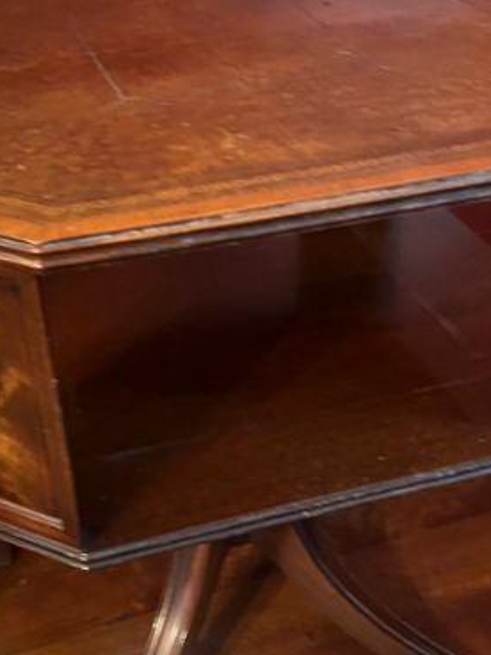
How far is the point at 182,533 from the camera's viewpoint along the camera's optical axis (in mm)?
921

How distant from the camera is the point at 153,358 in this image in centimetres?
112

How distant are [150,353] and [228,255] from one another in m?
0.22

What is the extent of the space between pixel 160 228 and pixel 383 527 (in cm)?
105

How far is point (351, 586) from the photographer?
52.3 inches

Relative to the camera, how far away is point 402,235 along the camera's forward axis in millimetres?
1318

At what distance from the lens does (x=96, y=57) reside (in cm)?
104

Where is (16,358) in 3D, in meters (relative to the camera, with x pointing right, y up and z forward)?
(-0.18, -0.03, 0.83)

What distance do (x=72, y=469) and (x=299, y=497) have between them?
0.72 ft

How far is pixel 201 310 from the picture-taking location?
1.20 m

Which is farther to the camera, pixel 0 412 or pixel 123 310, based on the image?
pixel 123 310

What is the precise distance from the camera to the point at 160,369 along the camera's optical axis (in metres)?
1.11

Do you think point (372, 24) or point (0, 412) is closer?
point (0, 412)

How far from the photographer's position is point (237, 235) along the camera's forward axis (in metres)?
0.77

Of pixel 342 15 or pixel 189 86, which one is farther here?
pixel 342 15

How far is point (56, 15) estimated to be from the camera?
3.78 feet

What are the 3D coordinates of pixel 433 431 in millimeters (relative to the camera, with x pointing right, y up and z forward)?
(185, -103, 1018)

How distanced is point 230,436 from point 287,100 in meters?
0.32

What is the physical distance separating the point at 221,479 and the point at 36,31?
1.67ft

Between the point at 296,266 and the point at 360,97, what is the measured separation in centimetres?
36

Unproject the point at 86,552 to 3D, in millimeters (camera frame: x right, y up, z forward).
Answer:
(-140, -198, 897)
